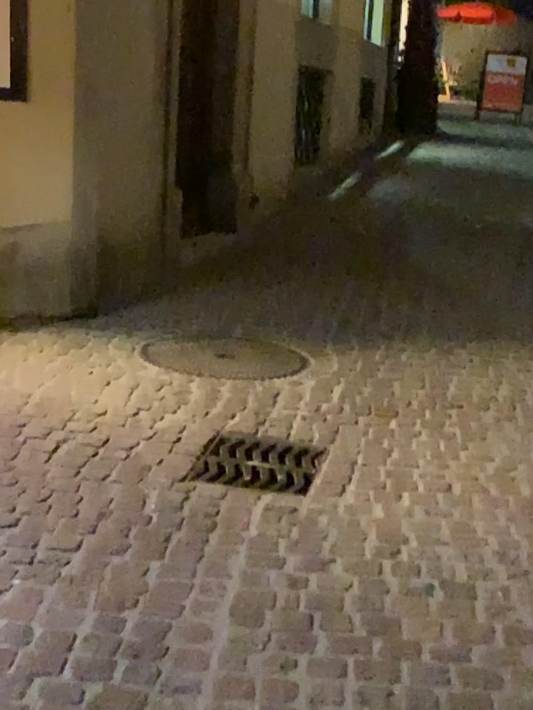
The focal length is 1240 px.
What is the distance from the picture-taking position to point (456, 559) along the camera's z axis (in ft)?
10.7

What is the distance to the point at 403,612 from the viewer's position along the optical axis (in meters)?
2.93

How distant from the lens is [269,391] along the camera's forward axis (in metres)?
4.72

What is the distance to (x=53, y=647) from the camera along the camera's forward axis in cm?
266

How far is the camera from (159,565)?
3138 mm

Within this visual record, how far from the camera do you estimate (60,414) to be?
14.1 feet

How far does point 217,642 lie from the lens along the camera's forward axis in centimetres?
275
